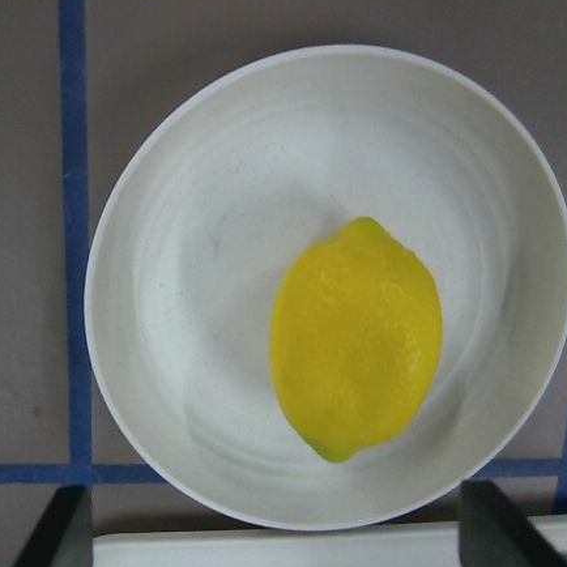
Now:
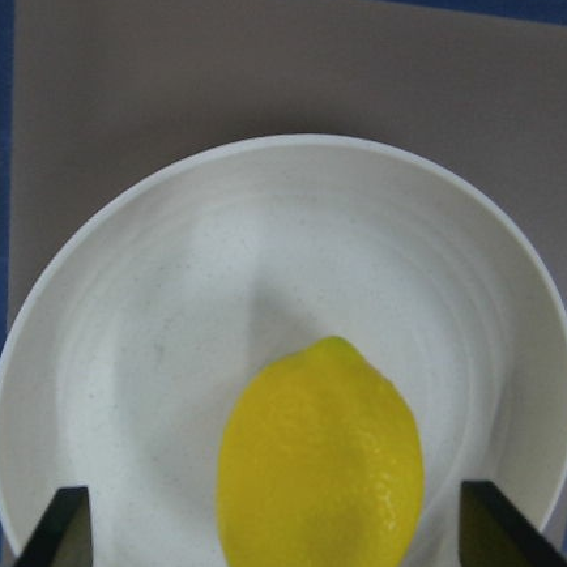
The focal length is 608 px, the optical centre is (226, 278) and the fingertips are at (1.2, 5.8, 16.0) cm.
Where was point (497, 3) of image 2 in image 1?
out of view
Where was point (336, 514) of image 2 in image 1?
[372, 348]
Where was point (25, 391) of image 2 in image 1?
[111, 278]
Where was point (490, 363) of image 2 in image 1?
[498, 245]
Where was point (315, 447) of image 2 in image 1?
[353, 296]
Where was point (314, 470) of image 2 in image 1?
[352, 315]
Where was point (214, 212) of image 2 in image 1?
[257, 121]
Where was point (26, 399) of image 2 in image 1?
[112, 285]
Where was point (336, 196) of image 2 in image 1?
[360, 102]
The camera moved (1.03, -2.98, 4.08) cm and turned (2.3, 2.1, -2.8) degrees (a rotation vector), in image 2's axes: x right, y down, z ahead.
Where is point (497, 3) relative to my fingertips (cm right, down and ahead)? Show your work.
Same point in image 1: out of view, so can't triangulate
Depth by eye ~ 20.6 cm
Right of the camera = (x - centre x) * depth / focal length = (497 - 226) * 20.6 / 608 = 9.2 cm
Down from the camera = (y - centre y) * depth / focal length = (3 - 278) * 20.6 / 608 = -9.3 cm
From the fingertips = (right, down, depth) - fingertips = (9.2, -9.3, 20.6) - (1.2, 5.8, 16.0) = (8.0, -15.1, 4.6) cm
Would the fingertips close on that exact spot? no
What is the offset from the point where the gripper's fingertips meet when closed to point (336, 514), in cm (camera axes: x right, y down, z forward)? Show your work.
Same point in image 1: (372, 348)
Lens distortion: small
With the camera's turn undone = (372, 348) rotated by (-2.3, -2.1, 2.8) degrees = (345, 379)
Parallax in y = 379 - 514 = -135 px
Pixels from centre = 379 - 278 = 101 px
Depth = (focal length * move down - pixels from centre * move ahead) / parallax = (608 * (-2.98) - 101 * 4.08) / (-135) = (-1811.84 - 412.08) / (-135) = -2223.92 / (-135) = 16.5 cm
Right of the camera = (x - centre x) * depth / focal length = (336 - 226) * 16.5 / 608 = 3.0 cm
Down from the camera = (y - centre y) * depth / focal length = (514 - 278) * 16.5 / 608 = 6.4 cm
From the fingertips = (right, down, depth) - fingertips = (3.0, 6.4, 16.5) - (1.2, 5.8, 16.0) = (1.8, 0.6, 0.5) cm
Would the fingertips close on that exact spot? yes
